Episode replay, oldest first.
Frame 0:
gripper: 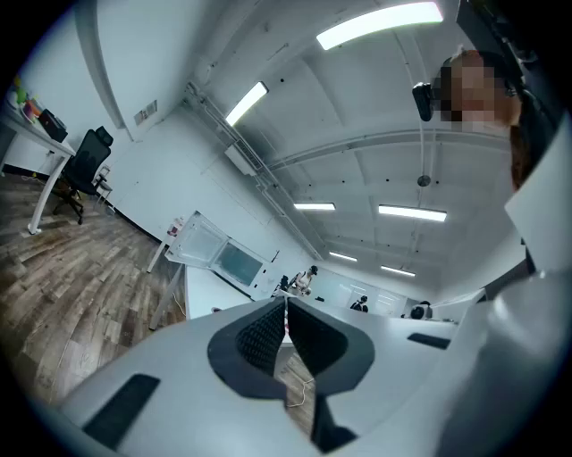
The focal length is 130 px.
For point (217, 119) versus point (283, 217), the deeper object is point (283, 217).
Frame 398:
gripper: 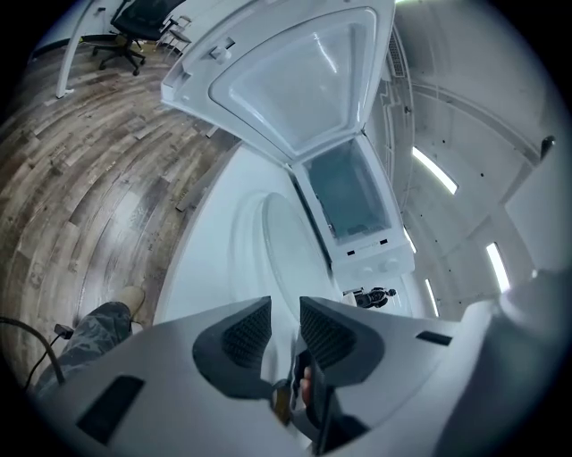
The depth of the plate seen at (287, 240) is 0.8ft.
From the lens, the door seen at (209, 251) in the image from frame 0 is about 2.4ft away.
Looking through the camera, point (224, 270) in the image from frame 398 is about 0.3ft away.
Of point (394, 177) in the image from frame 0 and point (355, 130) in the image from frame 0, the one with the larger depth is point (394, 177) in the image from frame 0.
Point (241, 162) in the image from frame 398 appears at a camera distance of 0.6ft.
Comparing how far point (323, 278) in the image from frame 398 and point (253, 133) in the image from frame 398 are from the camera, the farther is point (323, 278) in the image from frame 398.
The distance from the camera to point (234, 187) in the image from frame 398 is 0.5ft.
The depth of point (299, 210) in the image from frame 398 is 1.2ft.
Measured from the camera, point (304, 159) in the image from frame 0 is 9.5ft away.
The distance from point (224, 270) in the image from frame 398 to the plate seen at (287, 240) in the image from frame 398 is 0.5ft.
